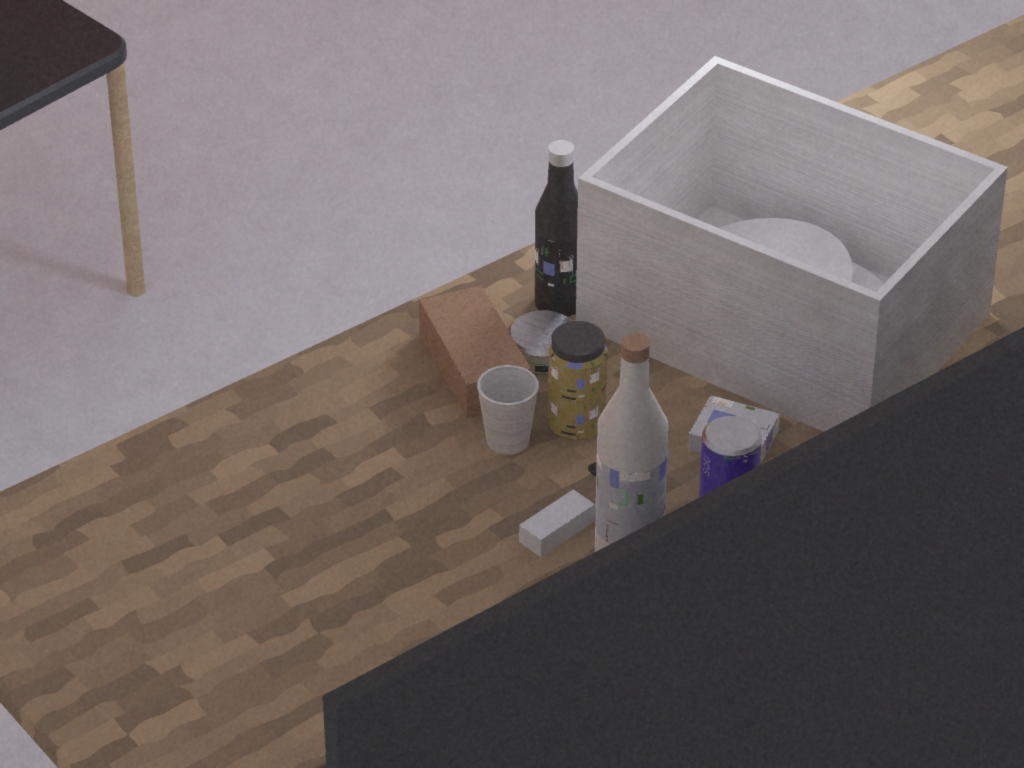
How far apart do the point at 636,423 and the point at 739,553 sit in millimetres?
521

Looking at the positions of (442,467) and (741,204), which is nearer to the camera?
(442,467)

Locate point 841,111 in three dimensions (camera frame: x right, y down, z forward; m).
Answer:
(0.392, -0.324, 3.920)

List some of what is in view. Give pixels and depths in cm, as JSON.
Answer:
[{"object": "bottle", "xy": [557, 234], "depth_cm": 388.8}, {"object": "cup", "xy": [507, 407], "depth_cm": 372.0}]

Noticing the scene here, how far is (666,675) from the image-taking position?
3.027 m

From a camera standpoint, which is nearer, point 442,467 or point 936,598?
point 936,598

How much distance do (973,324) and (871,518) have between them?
2.901 feet

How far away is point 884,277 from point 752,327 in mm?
306

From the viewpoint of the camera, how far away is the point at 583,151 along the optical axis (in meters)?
5.397

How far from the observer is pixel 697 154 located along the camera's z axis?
404.2 centimetres

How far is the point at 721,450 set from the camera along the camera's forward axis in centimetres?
360.2

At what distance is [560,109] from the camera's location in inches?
216.02

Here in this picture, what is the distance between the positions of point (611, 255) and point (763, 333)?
0.209 m

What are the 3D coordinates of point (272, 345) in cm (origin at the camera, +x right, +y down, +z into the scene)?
(-36.4, -5.9, 501.7)

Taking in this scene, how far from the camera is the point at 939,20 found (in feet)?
18.661

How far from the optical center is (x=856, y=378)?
373.1cm

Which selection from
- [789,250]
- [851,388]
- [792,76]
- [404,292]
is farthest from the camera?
[792,76]

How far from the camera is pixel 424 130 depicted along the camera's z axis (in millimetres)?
5441
